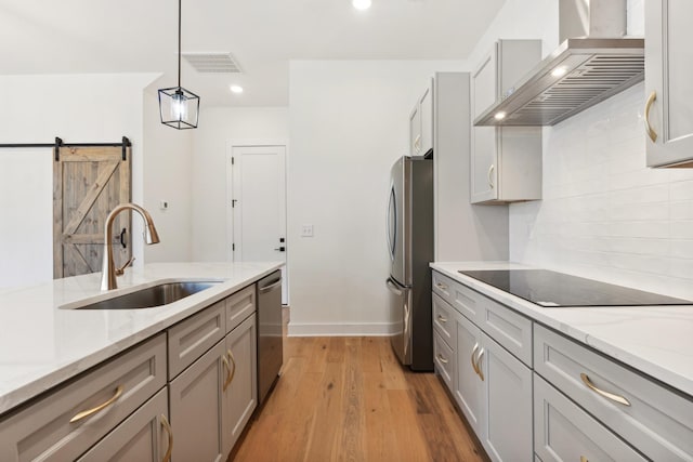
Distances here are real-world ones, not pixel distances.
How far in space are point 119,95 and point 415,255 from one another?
12.2 ft

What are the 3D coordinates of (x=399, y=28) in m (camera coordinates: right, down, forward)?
(0.45, -1.74, 2.88)

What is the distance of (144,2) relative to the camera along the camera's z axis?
2.54m

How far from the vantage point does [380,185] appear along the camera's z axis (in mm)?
3447

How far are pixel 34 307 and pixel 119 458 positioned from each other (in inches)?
23.7

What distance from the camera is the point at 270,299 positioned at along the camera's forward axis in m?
2.15

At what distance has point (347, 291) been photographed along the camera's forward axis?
3.44m

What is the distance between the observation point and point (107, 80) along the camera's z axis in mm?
3738

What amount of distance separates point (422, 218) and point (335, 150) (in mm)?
1379

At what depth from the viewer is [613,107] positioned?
1.55 metres

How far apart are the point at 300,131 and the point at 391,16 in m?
1.32

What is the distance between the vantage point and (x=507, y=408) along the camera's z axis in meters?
1.29

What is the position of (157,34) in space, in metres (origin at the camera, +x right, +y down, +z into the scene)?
(-1.67, -1.75, 2.96)

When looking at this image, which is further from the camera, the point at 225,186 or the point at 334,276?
the point at 225,186

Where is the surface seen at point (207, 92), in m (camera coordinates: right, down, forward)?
(-1.73, -1.72, 4.15)

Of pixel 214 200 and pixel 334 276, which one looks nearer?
pixel 334 276

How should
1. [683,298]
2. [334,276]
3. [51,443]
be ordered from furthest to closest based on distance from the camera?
[334,276]
[683,298]
[51,443]

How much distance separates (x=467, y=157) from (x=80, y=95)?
4204mm

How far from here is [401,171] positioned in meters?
2.56

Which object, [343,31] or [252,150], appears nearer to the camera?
[343,31]

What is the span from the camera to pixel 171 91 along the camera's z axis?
2.10 metres

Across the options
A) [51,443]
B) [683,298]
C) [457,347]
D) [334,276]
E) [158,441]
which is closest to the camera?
[51,443]

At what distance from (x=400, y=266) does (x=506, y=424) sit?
1439 millimetres
